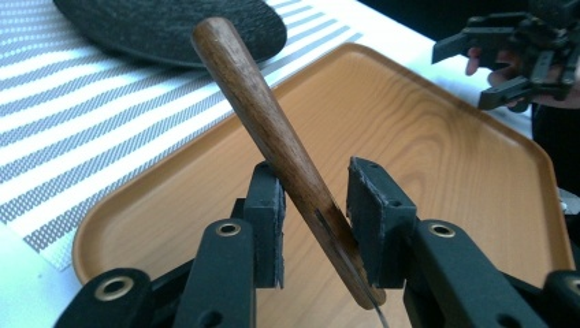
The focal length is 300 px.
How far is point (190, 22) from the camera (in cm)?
30.2
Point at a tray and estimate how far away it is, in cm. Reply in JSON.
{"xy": [367, 112], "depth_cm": 29.4}
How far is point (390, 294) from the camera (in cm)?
17.2
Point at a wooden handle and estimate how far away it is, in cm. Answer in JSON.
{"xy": [218, 44], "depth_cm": 8.0}
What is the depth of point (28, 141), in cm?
17.1
